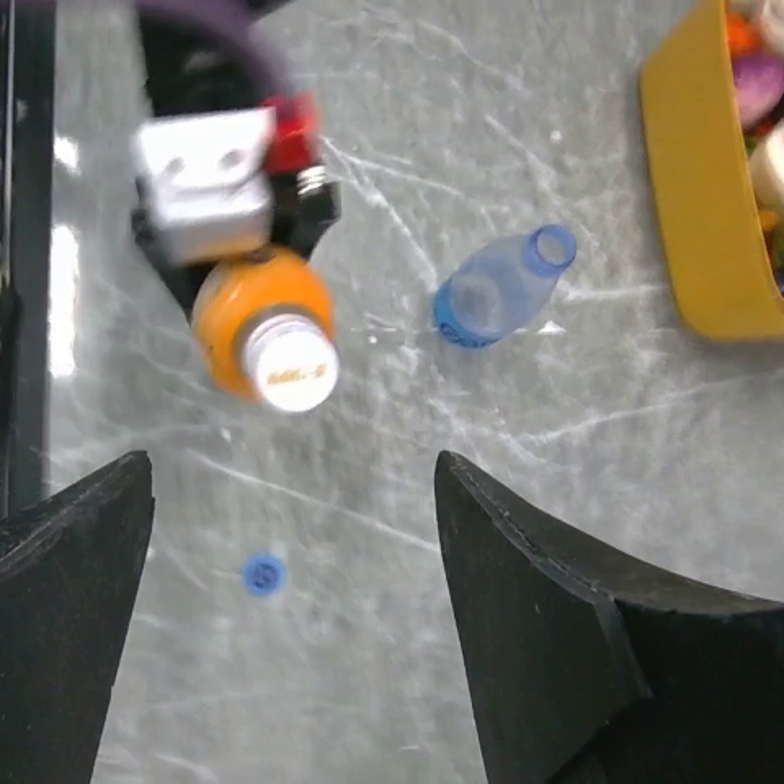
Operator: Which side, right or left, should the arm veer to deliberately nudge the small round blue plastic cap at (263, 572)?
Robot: left
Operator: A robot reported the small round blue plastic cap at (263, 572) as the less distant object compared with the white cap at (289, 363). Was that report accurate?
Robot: no
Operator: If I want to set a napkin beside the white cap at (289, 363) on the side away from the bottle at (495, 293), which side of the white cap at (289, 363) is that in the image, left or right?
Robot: left
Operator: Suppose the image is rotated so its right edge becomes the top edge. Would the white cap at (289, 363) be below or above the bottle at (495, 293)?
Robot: below
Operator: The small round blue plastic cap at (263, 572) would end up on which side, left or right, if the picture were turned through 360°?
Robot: left
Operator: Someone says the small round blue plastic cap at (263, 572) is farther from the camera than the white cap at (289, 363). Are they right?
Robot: yes
